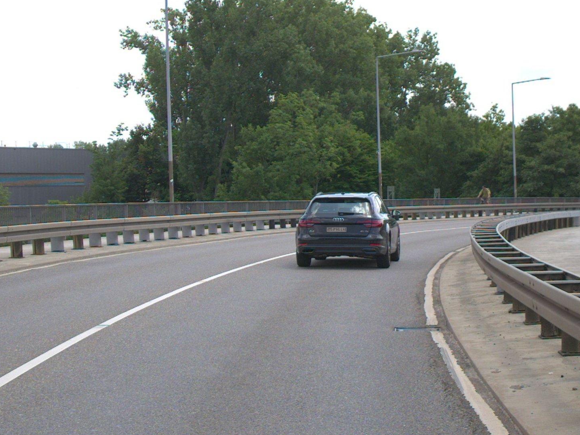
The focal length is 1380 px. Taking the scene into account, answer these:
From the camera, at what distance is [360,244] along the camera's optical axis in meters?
24.9

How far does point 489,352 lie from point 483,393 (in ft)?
7.58

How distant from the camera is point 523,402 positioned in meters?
9.64

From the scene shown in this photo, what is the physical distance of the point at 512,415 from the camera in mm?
9312

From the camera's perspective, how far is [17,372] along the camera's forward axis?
37.0ft

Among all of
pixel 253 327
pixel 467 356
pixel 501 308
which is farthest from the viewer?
pixel 501 308

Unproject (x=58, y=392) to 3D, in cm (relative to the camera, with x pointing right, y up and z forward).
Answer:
(-172, -129, 1019)

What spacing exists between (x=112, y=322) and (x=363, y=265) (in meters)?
12.0

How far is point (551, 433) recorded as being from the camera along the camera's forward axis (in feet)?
27.5

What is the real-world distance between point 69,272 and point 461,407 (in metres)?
15.4

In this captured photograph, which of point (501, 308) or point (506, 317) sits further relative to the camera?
point (501, 308)

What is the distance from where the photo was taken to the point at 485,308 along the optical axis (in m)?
16.8

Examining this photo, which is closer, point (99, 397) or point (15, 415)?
point (15, 415)

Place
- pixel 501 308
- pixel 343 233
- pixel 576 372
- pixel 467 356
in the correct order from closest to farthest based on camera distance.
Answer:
pixel 576 372, pixel 467 356, pixel 501 308, pixel 343 233

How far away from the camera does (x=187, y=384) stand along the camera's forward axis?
1077cm

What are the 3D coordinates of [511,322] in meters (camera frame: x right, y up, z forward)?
(2.36, -1.12, 14.79)

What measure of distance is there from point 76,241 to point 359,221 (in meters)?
7.67

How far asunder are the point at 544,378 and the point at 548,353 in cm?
149

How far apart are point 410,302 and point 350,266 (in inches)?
300

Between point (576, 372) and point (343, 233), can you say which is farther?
point (343, 233)

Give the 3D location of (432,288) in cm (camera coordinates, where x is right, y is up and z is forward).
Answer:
(215, -108, 2089)

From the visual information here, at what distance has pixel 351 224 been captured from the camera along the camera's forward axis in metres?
25.0

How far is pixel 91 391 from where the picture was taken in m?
10.3
